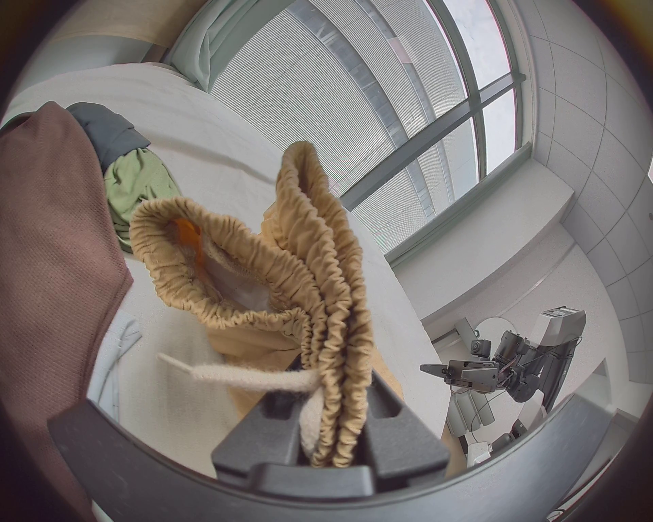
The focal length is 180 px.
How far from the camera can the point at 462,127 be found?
110.4cm

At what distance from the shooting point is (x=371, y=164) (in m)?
1.28

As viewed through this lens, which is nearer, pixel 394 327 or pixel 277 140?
pixel 394 327

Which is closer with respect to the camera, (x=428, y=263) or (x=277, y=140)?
(x=277, y=140)

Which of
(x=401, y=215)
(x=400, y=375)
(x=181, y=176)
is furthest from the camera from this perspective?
(x=401, y=215)

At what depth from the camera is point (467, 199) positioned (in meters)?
1.60

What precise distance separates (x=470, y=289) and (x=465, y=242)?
53.4cm

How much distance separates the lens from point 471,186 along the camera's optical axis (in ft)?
5.39

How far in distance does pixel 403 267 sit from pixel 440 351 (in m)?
1.33

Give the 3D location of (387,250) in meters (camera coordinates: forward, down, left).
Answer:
(2.052, -0.136, -0.734)

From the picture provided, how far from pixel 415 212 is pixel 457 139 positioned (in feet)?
2.84

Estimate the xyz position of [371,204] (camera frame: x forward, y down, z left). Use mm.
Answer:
(1547, -526, -413)

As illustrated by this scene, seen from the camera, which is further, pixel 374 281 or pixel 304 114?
pixel 304 114

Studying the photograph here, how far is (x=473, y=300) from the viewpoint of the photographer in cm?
193.7

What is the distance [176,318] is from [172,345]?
0.084 ft

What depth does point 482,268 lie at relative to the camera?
151.5 centimetres

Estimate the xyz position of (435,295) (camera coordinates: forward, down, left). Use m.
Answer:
(1.776, 0.380, -1.226)

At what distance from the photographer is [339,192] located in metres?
1.41

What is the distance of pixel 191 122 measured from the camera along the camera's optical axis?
0.30 m

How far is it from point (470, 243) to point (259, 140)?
2186 mm

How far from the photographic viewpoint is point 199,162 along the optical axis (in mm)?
260

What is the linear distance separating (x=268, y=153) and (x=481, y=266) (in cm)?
217.3

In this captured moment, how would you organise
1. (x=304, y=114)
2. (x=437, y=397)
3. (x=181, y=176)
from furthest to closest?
(x=304, y=114), (x=437, y=397), (x=181, y=176)
